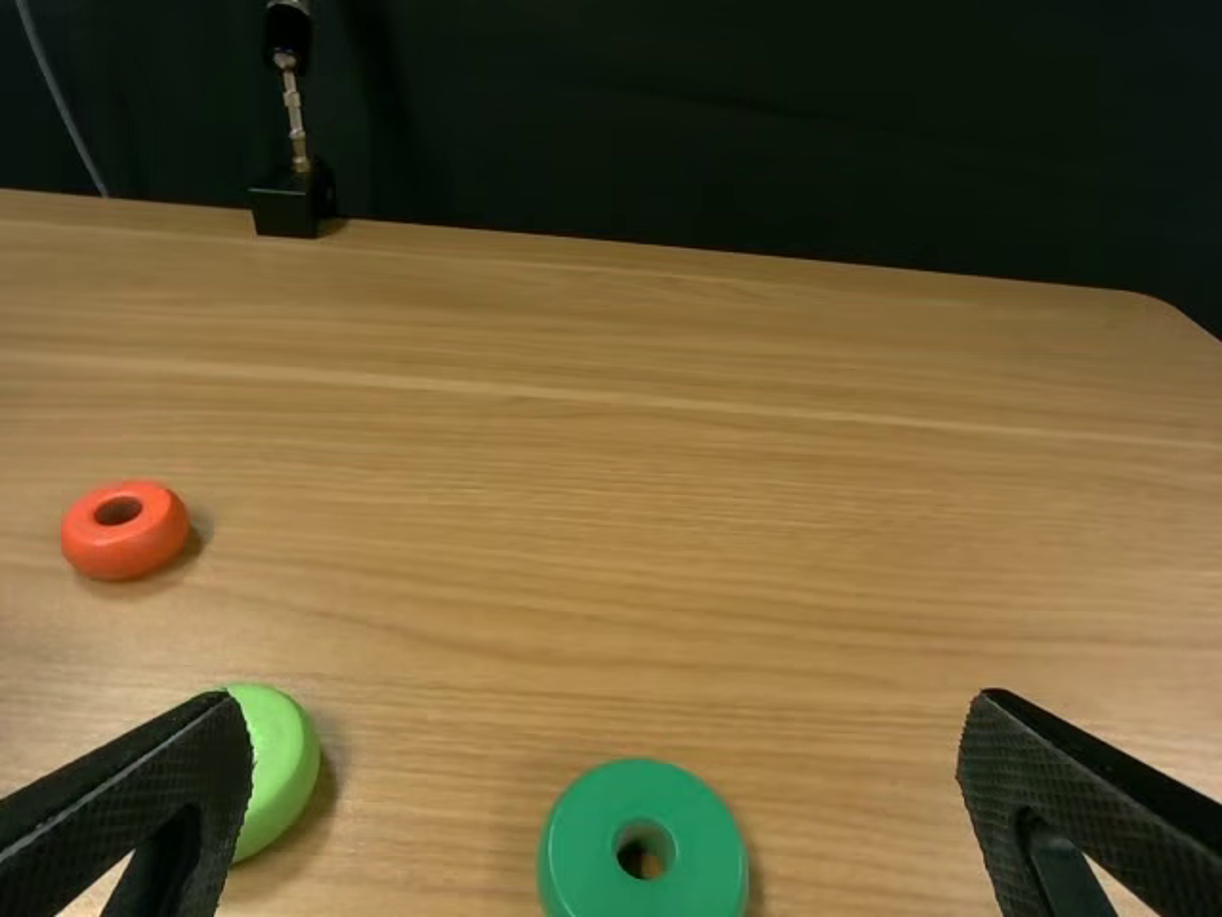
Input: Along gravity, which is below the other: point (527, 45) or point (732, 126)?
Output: point (732, 126)
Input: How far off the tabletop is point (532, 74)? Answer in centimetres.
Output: 10.0 centimeters
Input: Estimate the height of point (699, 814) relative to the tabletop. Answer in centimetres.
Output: 2.2 centimeters
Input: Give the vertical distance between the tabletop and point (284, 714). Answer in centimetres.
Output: 2.2 centimeters
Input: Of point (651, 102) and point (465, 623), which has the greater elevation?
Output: point (651, 102)
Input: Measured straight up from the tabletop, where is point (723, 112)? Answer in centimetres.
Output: 8.7 centimeters
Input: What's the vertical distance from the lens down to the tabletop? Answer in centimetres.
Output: 22.6 centimeters
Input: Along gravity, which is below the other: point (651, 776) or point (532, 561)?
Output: point (532, 561)
